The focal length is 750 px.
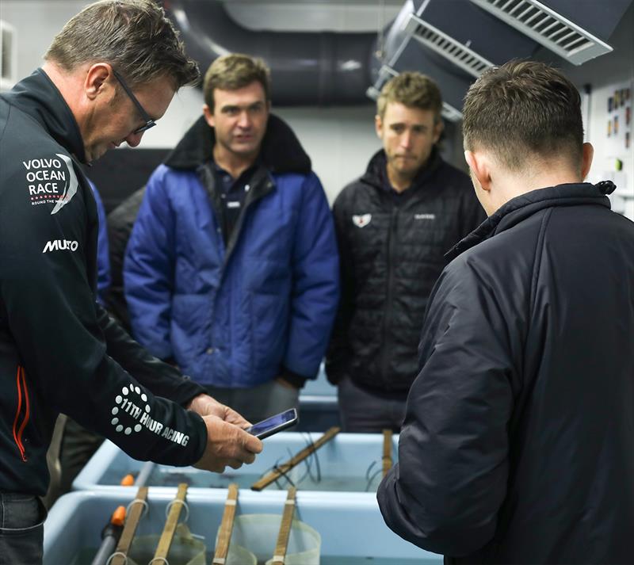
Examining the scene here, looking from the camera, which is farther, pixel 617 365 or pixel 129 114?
pixel 129 114

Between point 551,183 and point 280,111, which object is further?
point 280,111

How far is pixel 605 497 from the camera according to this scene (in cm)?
109

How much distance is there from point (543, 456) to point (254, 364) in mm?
1626

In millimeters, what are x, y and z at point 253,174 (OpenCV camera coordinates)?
(-231, -391, 2711)

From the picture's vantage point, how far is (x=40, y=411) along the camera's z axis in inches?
52.7

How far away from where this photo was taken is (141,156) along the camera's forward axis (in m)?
4.97

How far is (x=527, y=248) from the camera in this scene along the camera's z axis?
1.10 m

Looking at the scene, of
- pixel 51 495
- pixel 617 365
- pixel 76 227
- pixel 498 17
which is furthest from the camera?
pixel 51 495

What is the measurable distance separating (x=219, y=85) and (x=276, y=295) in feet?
2.52

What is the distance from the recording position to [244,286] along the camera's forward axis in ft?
8.57

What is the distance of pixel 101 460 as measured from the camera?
85.2 inches

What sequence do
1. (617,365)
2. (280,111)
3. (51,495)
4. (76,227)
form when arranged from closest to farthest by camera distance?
1. (617,365)
2. (76,227)
3. (51,495)
4. (280,111)

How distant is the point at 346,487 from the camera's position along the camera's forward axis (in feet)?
7.41

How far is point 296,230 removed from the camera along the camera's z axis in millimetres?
2713

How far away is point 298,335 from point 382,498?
4.88ft

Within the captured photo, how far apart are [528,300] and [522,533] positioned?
349 millimetres

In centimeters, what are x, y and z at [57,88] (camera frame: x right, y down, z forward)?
(-48, -36, 139)

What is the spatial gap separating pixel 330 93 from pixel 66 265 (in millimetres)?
3564

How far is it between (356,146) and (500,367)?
13.7 feet

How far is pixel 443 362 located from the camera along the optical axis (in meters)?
1.08

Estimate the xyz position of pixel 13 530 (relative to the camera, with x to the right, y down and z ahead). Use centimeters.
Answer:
(-52, 43, 129)

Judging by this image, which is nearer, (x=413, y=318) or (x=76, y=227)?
(x=76, y=227)
